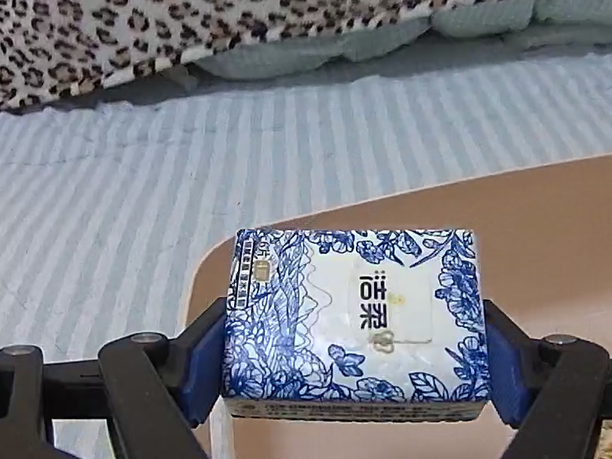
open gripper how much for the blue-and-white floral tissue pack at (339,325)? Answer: about 2.2 inches
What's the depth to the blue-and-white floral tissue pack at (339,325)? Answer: about 4.7 inches
